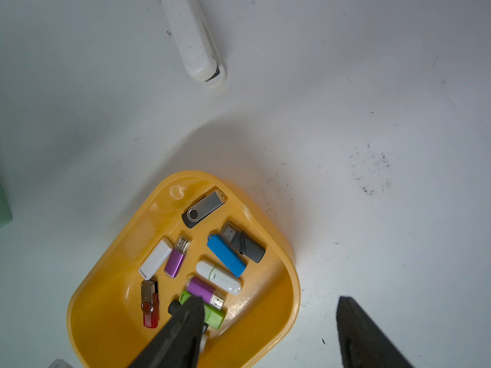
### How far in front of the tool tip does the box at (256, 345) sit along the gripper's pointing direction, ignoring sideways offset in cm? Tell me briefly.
5.5 cm ahead.

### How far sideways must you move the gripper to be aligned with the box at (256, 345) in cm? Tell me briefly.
0.7 cm to the left, more or less.

